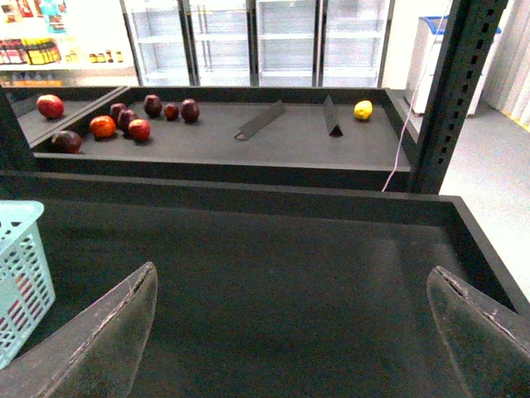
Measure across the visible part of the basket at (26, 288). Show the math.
Real span ≈ 21.1 cm
Opposite edges: (27, 201), (27, 337)
Span in the image = 337 − 201 = 136 px
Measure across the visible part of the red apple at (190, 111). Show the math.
Real span ≈ 9.0 cm
Opposite edges: (190, 99), (190, 122)
Span in the image = 122 − 99 = 23 px
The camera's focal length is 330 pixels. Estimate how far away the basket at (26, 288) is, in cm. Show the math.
Depth = focal length × real span ÷ span in the image = 330 × 21.1 ÷ 136 = 51.2 cm
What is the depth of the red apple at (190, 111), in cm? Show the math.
Depth = focal length × real span ÷ span in the image = 330 × 9.0 ÷ 23 = 129.1 cm
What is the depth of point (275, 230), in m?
0.74
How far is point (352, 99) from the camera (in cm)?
144.3
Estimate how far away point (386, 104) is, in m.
1.35
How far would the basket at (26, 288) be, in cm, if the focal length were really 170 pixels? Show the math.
Depth = focal length × real span ÷ span in the image = 170 × 21.1 ÷ 136 = 26.4 cm
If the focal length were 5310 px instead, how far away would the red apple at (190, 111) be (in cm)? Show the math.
Depth = focal length × real span ÷ span in the image = 5310 × 9.0 ÷ 23 = 2077.8 cm
